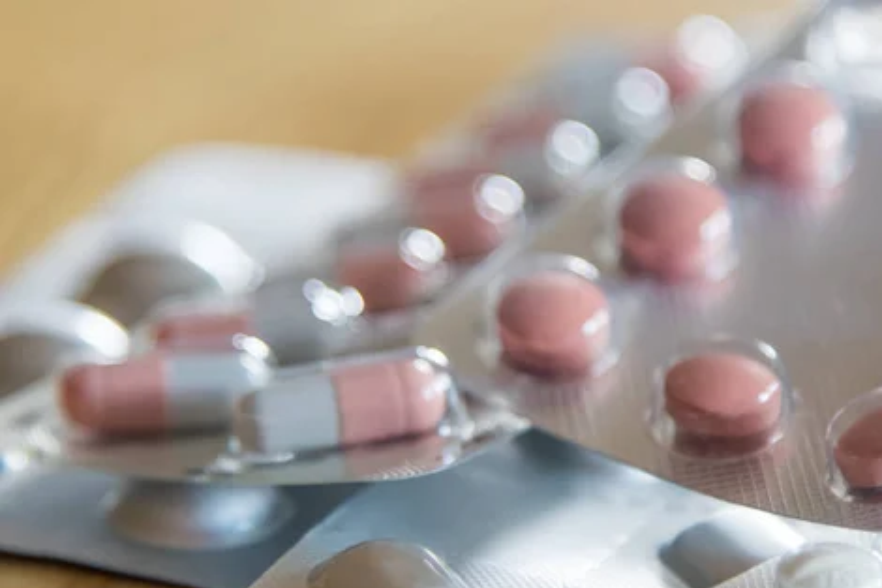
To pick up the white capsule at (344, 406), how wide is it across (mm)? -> Something like 6 mm.
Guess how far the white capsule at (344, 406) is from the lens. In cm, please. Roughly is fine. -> It's 21 cm away.
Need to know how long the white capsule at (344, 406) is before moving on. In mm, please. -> It measures roughly 17 mm.
